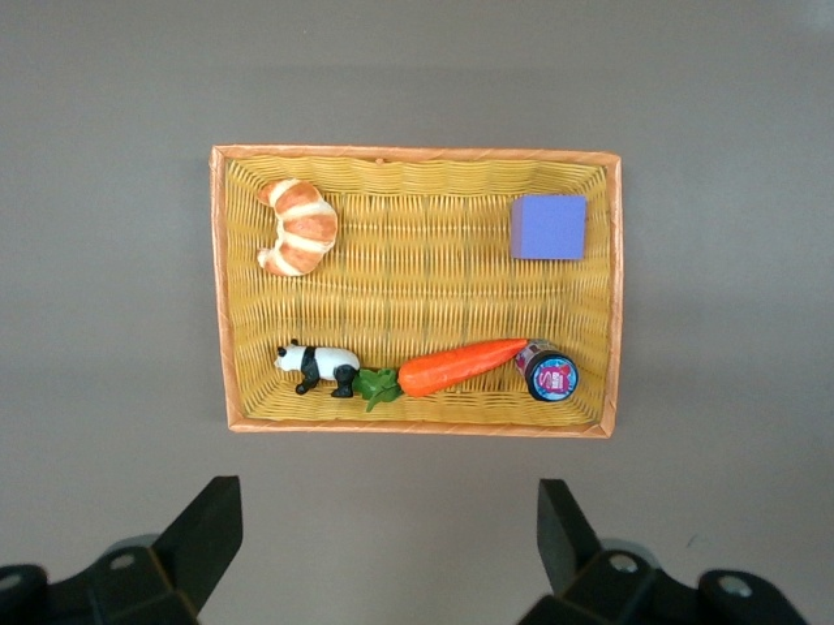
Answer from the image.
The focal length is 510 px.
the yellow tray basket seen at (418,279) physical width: 11 in
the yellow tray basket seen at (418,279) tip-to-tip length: 16 in
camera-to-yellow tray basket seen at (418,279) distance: 22 in
